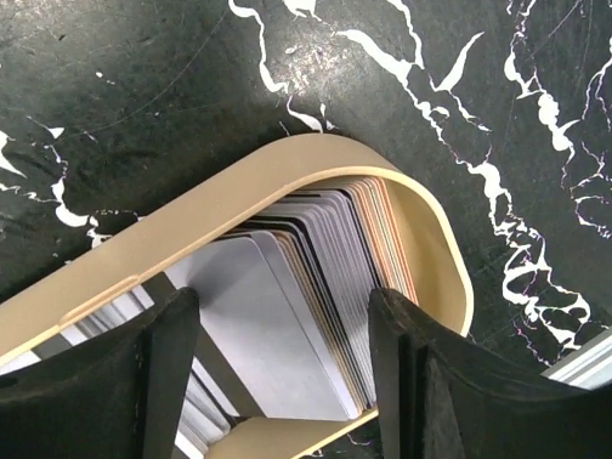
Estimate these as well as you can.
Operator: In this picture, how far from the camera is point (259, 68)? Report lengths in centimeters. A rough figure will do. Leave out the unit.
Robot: 15
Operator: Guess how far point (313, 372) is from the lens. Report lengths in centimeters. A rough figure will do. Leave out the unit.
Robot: 16
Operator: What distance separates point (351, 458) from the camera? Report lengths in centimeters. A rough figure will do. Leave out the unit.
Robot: 26
